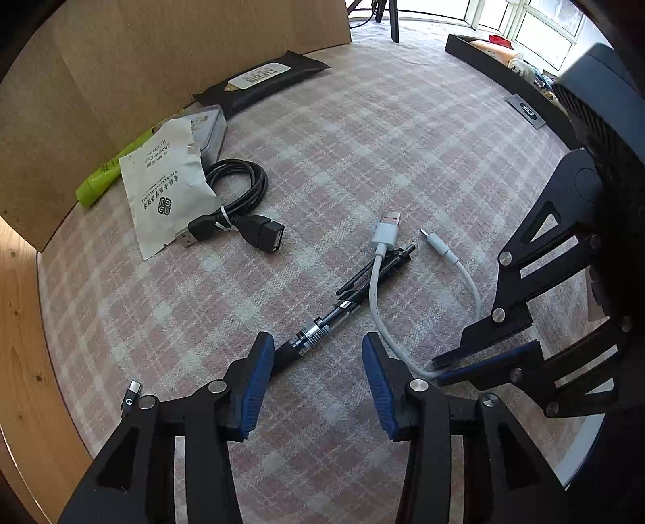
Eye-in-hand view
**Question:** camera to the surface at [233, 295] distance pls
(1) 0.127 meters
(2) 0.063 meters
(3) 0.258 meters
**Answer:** (1) 0.127 meters

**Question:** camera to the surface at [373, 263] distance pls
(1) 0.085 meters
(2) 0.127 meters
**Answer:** (2) 0.127 meters

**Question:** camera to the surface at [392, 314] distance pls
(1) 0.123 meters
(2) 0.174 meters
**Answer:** (1) 0.123 meters

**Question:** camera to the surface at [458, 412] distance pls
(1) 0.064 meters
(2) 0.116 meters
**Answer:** (1) 0.064 meters

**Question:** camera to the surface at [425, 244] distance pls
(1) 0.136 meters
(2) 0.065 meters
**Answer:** (1) 0.136 meters

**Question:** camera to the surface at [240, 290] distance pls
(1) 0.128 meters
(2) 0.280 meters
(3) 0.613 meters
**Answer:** (1) 0.128 meters

